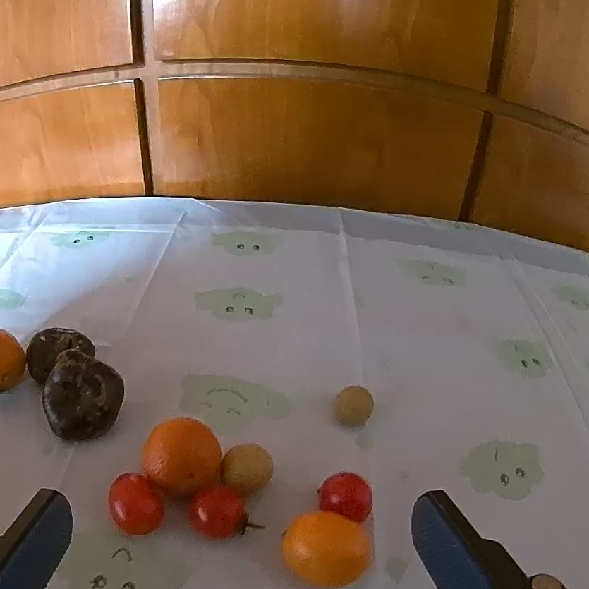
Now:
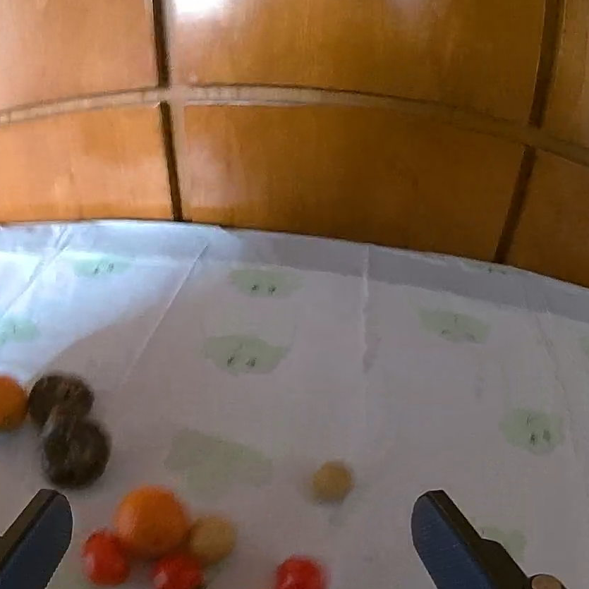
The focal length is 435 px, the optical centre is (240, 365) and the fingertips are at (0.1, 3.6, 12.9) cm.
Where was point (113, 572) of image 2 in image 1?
[147, 515]
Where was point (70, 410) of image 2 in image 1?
[77, 356]
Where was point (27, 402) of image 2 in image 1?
[25, 359]
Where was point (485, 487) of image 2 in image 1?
[490, 406]
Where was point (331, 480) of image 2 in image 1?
[354, 402]
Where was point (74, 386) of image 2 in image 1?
[75, 337]
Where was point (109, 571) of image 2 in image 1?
[142, 514]
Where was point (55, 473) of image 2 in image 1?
[66, 424]
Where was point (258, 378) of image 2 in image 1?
[258, 323]
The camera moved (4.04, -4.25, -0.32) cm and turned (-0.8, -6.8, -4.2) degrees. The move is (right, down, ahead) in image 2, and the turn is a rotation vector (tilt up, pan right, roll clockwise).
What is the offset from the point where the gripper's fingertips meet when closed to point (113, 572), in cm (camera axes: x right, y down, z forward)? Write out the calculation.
Match in image 1: (147, 515)
Lens distortion: too large to triangulate
Estimated depth ≈ 19.8 cm
Right of the camera ≈ -6.5 cm
Down from the camera ≈ 10.6 cm
From the fingertips = (right, down, depth) - fingertips = (-6.5, 10.6, 19.8) - (0.1, 3.6, 12.9) = (-6.6, 7.0, 6.9) cm
Would the fingertips close on that exact spot? no
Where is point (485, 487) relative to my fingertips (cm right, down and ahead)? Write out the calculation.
Match in image 1: (490, 406)
Lens distortion: significant, but it mostly cancels in the depth
With the camera's turn undone = (490, 406) rotated by (0.8, 6.8, 4.2) degrees = (560, 425)
Disparity in x = 560 - 485 = 75 px
Pixels from centre = 560 - 240 = 320 px
Depth = (focal length * move right - pixels from centre * move ahead) / disparity = (435 * 4.04 - 320 * (-0.32)) / 75 = (1757.4 - (-102.4)) / 75 = 1859.8 / 75 = 24.8 cm
Right of the camera ≈ 16.3 cm
Down from the camera ≈ 8.1 cm
From the fingertips = (right, down, depth) - fingertips = (16.3, 8.1, 24.8) - (0.1, 3.6, 12.9) = (16.2, 4.5, 11.9) cm
Would the fingertips close on that exact spot? no
